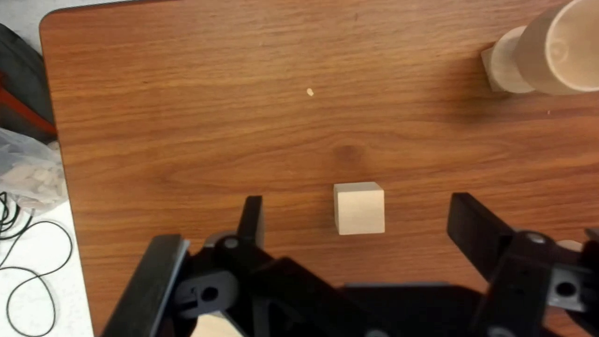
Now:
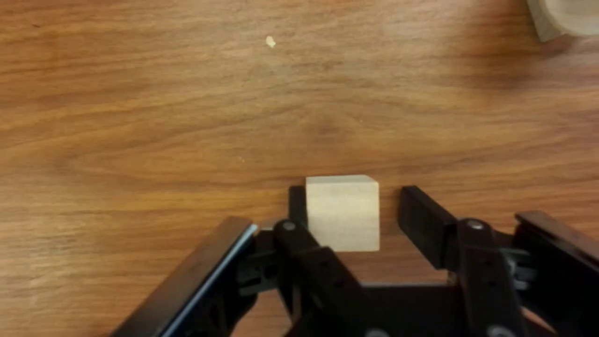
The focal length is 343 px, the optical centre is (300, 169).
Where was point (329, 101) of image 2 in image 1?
[350, 132]
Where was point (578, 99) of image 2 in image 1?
[516, 129]
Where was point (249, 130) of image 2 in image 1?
[295, 153]
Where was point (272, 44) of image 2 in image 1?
[311, 94]
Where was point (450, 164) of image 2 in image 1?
[432, 173]
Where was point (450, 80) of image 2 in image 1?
[432, 117]
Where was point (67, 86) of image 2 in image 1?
[168, 124]
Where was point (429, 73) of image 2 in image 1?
[418, 113]
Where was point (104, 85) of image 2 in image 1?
[194, 123]
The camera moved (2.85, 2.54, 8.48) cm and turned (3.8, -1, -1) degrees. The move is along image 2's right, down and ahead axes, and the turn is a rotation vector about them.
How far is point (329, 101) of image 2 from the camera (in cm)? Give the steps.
Same point in image 1: (350, 132)
Lens distortion: small
With the camera's turn undone = (350, 132) rotated by (-3.8, 1, 1) degrees = (356, 156)
Parallax in y = 156 - 101 = 55 px
Pixels from centre = 156 - 169 = -13 px
Depth = (focal length · move down - pixels from centre · move ahead) / parallax = (343 · 2.54 - (-13) · 8.48) / 55 = (871.22 - (-110.24)) / 55 = 981.46 / 55 = 17.8 cm
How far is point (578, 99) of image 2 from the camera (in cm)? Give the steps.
Same point in image 1: (516, 129)
Lens distortion: small
With the camera's turn undone = (516, 129) rotated by (-3.8, 1, 1) degrees = (524, 155)
Parallax in y = 155 - 99 = 56 px
Pixels from centre = 155 - 169 = -14 px
Depth = (focal length · move down - pixels from centre · move ahead) / parallax = (343 · 2.54 - (-14) · 8.48) / 56 = (871.22 - (-118.72)) / 56 = 989.94 / 56 = 17.7 cm
